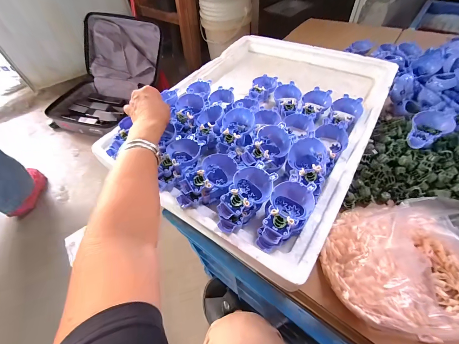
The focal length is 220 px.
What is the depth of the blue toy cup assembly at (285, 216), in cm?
31.0
